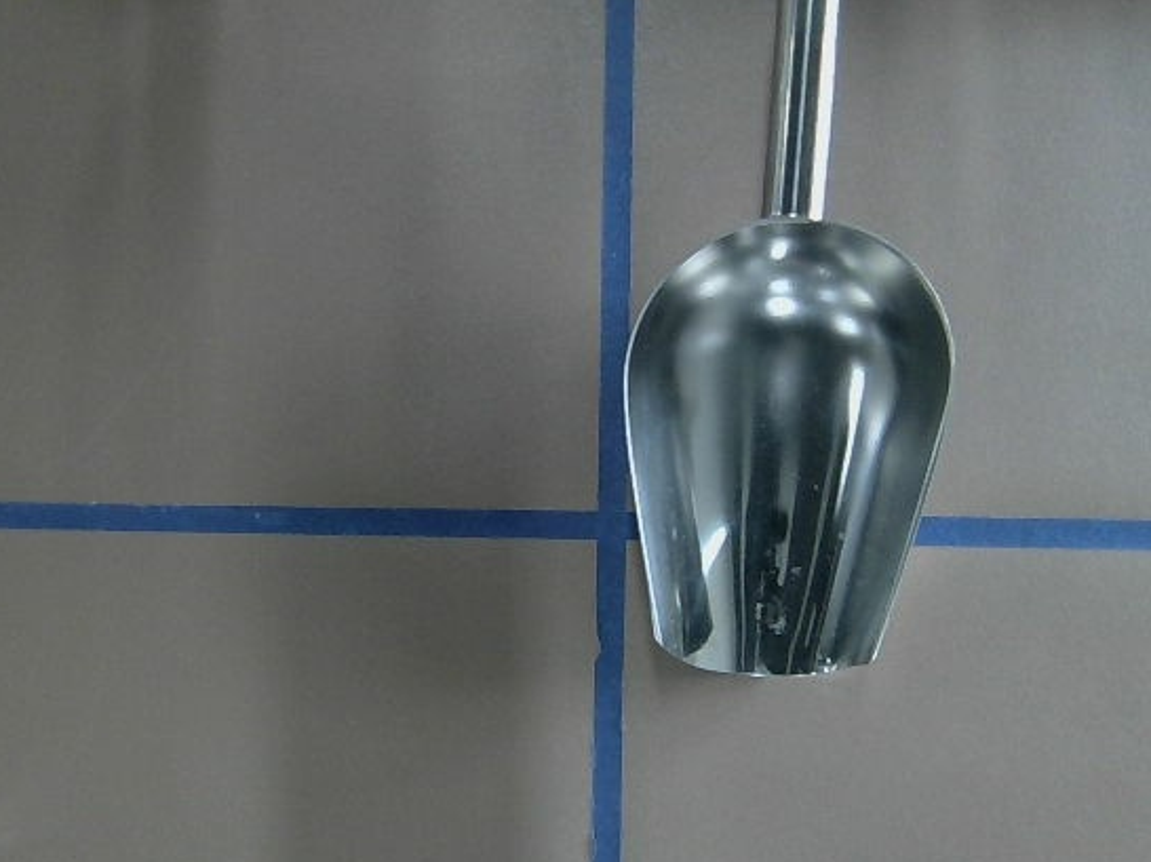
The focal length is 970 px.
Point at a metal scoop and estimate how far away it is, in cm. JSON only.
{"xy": [789, 456], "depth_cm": 31.0}
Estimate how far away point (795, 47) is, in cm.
28.8
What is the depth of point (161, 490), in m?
0.36
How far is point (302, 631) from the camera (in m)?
0.35
